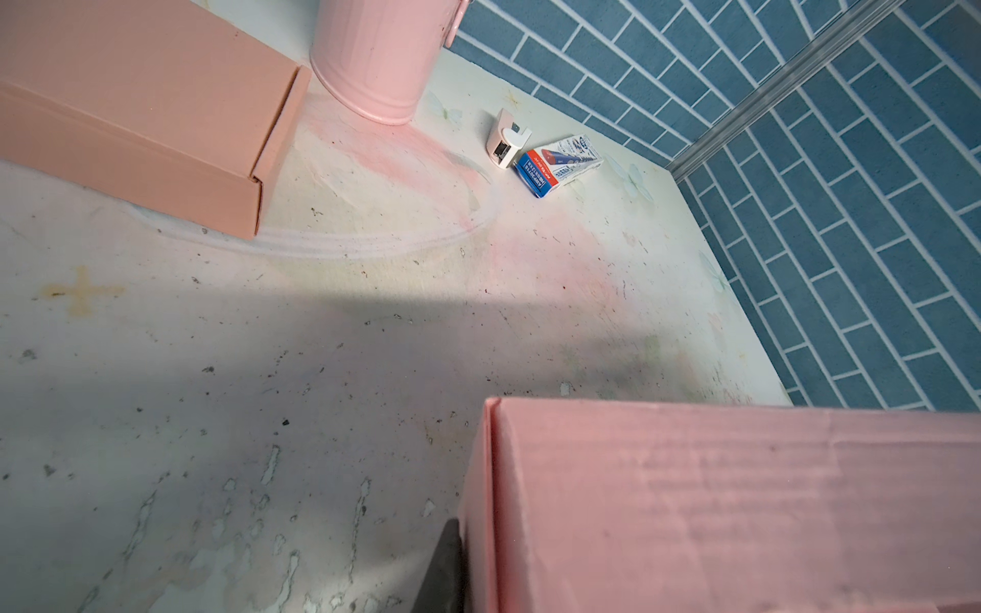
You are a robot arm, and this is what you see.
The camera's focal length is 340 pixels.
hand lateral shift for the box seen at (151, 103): Left 5.7 inches
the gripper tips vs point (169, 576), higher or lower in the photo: Higher
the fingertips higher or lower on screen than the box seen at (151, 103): Lower
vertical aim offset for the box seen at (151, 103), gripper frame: Up 4.2 inches
